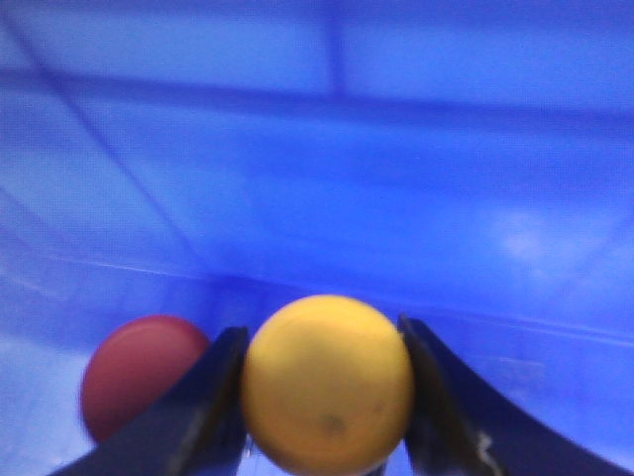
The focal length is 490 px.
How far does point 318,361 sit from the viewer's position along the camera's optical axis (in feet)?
0.313

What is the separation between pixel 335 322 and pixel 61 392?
0.560 ft

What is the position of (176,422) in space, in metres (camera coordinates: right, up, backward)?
(-0.021, -0.030, -0.075)

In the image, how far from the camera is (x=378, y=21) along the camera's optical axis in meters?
0.092

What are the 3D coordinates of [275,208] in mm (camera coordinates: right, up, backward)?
(-12, 6, -158)

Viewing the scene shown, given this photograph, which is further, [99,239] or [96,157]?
[99,239]

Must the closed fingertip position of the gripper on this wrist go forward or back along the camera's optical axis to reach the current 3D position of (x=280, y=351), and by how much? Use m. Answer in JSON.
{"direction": "back", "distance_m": 0.020}

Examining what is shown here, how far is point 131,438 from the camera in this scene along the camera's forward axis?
0.071 m

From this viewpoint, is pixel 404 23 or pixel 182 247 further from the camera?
pixel 182 247

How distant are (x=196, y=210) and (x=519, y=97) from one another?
0.360 ft

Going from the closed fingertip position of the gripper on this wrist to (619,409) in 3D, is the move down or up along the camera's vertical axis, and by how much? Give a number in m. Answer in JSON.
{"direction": "down", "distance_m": 0.038}

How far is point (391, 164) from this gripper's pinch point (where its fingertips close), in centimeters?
5.2

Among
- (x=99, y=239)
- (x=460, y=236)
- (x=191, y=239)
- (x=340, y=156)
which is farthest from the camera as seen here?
(x=99, y=239)

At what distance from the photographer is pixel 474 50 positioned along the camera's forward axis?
93mm

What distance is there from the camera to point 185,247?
0.664 feet

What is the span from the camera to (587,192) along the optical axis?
123 millimetres

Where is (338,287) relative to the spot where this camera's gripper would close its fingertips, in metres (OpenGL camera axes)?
(0.007, 0.006, -0.090)

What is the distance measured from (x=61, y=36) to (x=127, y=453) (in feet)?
0.298

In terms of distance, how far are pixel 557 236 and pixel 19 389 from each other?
22.4 cm

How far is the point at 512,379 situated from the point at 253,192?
5.14 inches

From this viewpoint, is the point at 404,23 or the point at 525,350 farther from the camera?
the point at 525,350

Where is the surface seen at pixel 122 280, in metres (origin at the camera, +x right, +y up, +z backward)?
(-0.092, -0.026, -0.236)

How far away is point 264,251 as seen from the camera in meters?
0.189

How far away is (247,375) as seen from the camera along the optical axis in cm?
9.8

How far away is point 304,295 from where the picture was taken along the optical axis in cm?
21.7

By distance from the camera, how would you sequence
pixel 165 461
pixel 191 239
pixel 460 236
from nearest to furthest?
pixel 165 461 < pixel 460 236 < pixel 191 239
